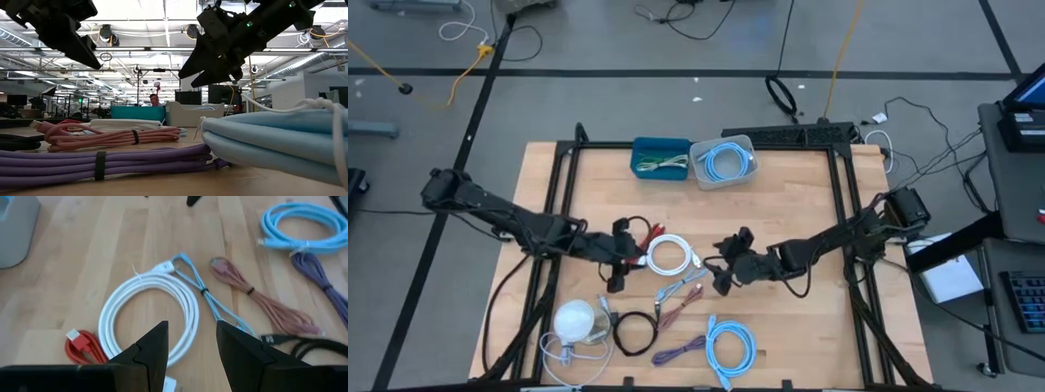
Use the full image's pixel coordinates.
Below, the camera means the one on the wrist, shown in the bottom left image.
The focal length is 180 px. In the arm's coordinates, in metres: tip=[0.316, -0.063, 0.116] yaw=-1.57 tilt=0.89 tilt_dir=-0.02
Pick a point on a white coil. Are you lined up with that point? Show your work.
White coil: pixel (152, 313)
Going straight down, the gripper lands at: (181, 363)
Offset right in the image: about -0.039 m
Offset up in the image: about 0.065 m
Image right, in the arm's axes = (cos(yaw), sin(yaw)) = (cos(-1.57), sin(-1.57)) = (0.001, -1.000)
Image up, in the arm's axes = (-sin(yaw), cos(yaw)) = (1.000, 0.001)
Move = offset right * image right + offset up * image up = -0.039 * (0.001, -1.000) + 0.065 * (1.000, 0.001) = (0.065, 0.039) m
New position = tip + move = (0.316, -0.063) + (0.065, 0.039) = (0.381, -0.024) m
Distance to move = sqrt(0.065^2 + 0.039^2) = 0.076 m
Lined up (within 0.02 m)? 0.076 >= 0.02, so no
